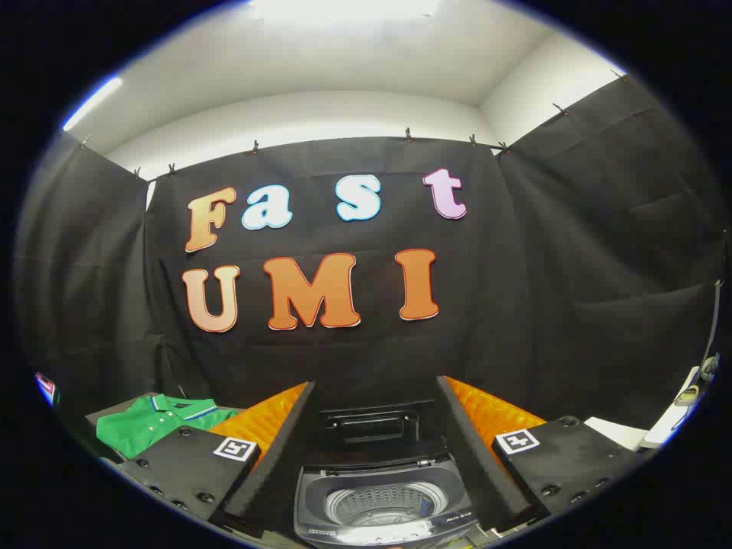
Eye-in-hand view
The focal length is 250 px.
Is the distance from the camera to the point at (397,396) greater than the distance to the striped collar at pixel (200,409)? yep
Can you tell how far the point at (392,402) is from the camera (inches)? ~37.1 in
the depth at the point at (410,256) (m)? ~1.018 m
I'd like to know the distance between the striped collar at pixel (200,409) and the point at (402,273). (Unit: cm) ~89.5 cm
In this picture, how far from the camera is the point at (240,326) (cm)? ~99.5 cm
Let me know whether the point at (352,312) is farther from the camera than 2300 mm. nope
